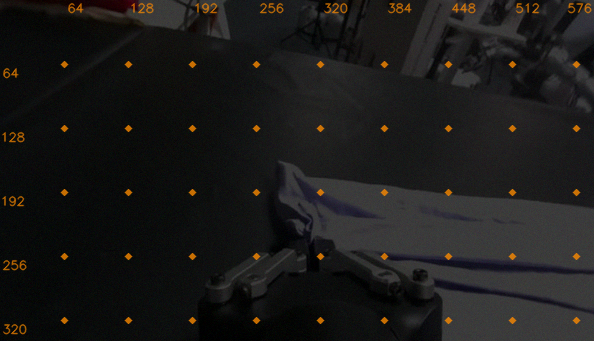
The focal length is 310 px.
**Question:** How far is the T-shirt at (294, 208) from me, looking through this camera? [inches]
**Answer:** 10.2 inches

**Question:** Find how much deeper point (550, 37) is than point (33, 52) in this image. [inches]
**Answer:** 42.4 inches

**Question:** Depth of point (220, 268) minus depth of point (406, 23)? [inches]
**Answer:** -42.4 inches

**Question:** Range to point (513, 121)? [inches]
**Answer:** 20.3 inches

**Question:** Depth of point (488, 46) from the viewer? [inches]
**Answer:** 78.8 inches

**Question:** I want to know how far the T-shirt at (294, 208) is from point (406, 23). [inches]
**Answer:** 51.1 inches

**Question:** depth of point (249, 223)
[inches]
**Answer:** 9.4 inches

